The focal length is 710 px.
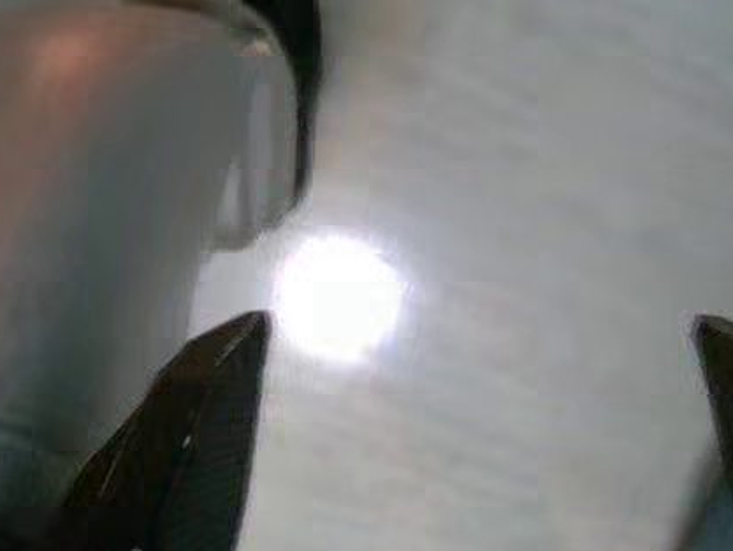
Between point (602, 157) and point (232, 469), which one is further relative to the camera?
point (602, 157)

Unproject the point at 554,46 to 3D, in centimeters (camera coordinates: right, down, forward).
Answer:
(15.0, -18.2, 54.6)

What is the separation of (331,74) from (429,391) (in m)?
0.282

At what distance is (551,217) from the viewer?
0.586 m

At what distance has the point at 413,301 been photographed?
600 millimetres

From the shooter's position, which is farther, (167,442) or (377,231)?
(377,231)

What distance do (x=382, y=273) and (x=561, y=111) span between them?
19.8cm

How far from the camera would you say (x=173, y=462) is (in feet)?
0.255

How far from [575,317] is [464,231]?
12.6 cm

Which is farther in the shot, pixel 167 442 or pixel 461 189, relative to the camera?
pixel 461 189

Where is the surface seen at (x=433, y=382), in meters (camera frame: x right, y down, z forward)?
(0.060, 0.093, 0.625)

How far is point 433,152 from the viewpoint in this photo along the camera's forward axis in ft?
1.875

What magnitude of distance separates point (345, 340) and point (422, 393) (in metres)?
0.086

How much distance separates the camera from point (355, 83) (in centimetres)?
55.4

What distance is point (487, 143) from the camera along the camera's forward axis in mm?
570

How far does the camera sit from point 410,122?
0.566 meters

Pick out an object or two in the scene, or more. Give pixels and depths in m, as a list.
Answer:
- pale floor [566,183]: 0.578 m

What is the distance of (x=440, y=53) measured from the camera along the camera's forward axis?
549mm
